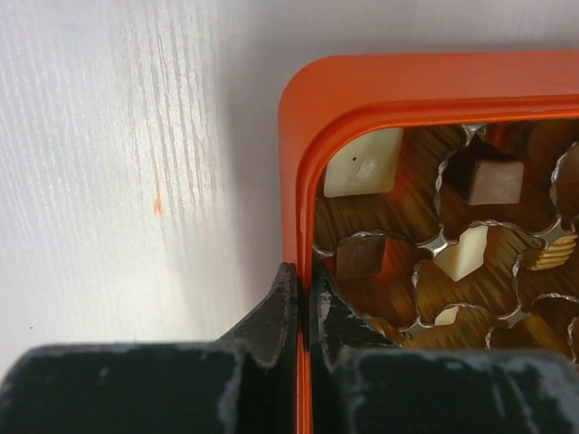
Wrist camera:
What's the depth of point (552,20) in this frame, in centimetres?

It's roughly 15.6 cm from the lens.

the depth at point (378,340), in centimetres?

Around 7.7 cm.

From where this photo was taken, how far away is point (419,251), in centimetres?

Maybe 15.9 cm.

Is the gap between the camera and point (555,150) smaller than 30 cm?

yes

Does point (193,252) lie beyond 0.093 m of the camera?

yes

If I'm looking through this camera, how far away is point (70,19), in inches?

Looks like 5.4 in.

